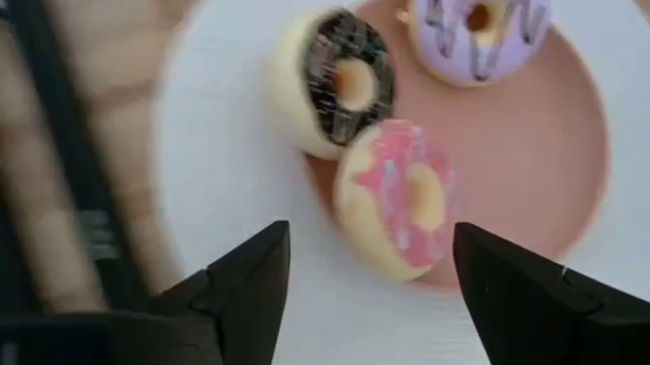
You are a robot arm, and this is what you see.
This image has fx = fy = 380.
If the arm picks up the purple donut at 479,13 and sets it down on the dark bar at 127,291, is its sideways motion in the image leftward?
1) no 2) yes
2)

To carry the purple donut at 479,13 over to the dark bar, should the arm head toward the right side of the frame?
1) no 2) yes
1)

